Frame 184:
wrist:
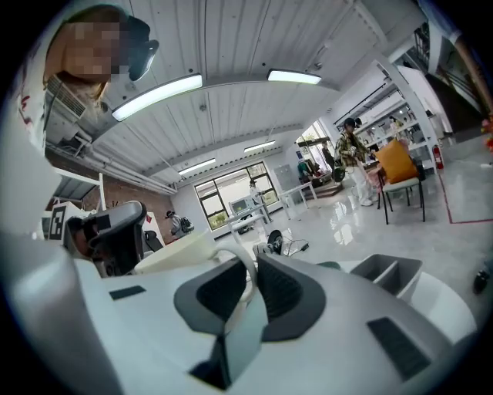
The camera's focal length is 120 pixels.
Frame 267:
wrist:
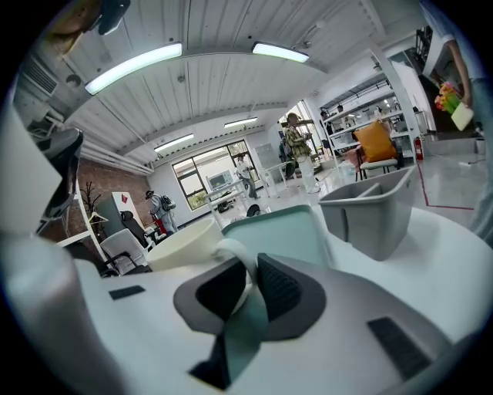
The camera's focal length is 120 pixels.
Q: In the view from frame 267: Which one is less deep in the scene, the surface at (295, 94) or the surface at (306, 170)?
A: the surface at (306, 170)
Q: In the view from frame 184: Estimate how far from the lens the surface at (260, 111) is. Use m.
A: 2.57 m
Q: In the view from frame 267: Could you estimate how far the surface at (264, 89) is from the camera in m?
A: 2.56 m
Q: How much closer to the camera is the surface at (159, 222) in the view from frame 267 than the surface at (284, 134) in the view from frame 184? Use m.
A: 1.72 m
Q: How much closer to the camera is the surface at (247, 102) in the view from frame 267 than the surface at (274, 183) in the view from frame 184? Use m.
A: 1.70 m
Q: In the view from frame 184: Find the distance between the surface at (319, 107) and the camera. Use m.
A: 2.93 m
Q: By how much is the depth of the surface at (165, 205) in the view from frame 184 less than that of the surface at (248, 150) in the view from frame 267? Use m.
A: 1.39 m
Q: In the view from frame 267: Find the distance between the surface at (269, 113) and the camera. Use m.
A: 4.12 m
